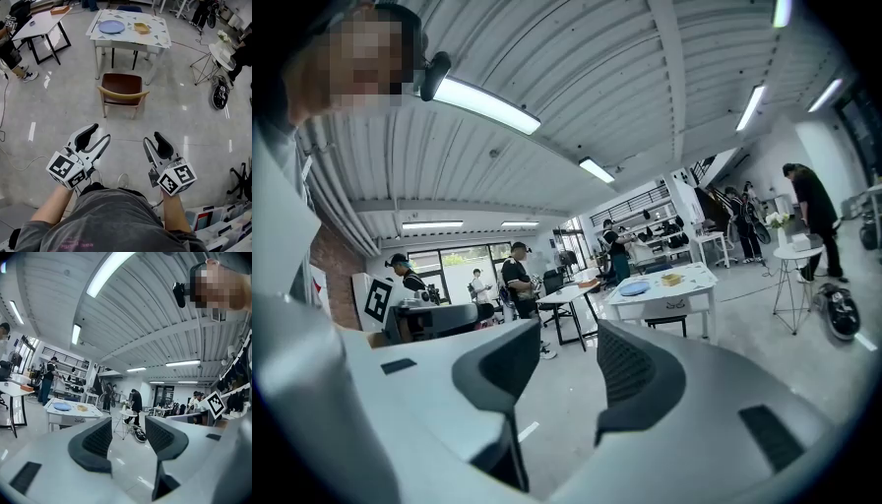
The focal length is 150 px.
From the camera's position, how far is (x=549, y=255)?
516.7cm

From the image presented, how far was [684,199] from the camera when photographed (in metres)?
4.530

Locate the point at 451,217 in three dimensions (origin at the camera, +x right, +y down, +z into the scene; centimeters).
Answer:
(-263.8, -72.5, 283.4)

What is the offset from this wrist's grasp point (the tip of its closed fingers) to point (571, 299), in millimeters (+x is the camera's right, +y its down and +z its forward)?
(51, 510, 1518)

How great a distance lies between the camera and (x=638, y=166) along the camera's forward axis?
3.270 meters

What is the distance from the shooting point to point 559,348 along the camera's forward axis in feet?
6.101

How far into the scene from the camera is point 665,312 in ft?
3.116

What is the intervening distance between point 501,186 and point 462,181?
755 mm

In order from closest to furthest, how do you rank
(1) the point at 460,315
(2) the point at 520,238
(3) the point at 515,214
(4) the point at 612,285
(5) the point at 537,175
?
(1) the point at 460,315, (5) the point at 537,175, (3) the point at 515,214, (4) the point at 612,285, (2) the point at 520,238

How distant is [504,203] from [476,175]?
1.261 m

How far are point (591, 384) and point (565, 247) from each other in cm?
415.8

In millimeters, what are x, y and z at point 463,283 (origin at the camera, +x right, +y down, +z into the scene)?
(-3181, 1011, 3933)

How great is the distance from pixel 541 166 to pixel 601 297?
3316 millimetres

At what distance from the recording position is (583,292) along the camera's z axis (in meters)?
1.790

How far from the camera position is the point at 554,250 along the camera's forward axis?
536.1 cm

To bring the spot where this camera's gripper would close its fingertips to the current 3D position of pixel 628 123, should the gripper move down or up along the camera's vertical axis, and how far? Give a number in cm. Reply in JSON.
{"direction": "up", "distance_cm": 202.6}

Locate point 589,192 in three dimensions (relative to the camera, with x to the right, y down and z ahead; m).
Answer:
(0.648, -1.649, 4.070)

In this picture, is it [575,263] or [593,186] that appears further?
[575,263]

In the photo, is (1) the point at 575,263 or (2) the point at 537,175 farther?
(1) the point at 575,263

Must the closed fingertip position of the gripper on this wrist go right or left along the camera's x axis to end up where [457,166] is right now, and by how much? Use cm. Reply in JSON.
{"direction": "left", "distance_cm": 160.3}

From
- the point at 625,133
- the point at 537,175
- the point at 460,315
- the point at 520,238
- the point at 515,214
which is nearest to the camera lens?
the point at 460,315

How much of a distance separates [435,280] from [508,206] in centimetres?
307.8

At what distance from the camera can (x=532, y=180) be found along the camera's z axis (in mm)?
2769

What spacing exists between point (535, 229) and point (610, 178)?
302.0cm

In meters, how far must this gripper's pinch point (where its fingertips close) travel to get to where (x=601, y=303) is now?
3.390

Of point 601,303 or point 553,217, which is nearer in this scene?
point 601,303

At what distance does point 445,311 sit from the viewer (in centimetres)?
13.5
